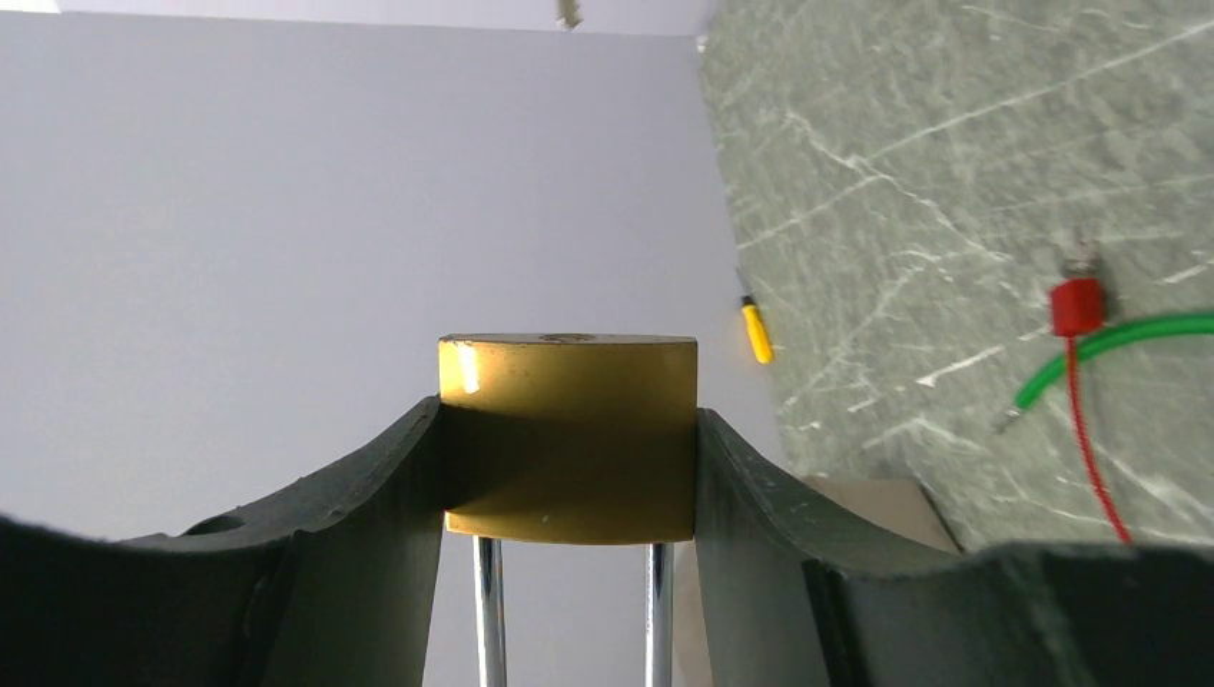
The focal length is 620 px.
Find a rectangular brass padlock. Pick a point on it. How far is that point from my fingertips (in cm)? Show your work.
Where the fingertips would meet: pixel (580, 420), depth ~ 14.9 cm
Rectangular brass padlock: pixel (567, 418), depth ~ 13.1 cm
Forward = object depth - fingertip depth = 13.1 - 14.9 = -1.8 cm
Right of the fingertips ~ -0.2 cm
Down from the fingertips ~ -0.2 cm
Total distance = sqrt(forward**2 + right**2 + down**2) = sqrt((-1.8)**2 + (-0.2)**2 + (-0.2)**2) = 1.8 cm
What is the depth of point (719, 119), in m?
0.919
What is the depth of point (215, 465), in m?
0.669
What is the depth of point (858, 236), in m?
0.621
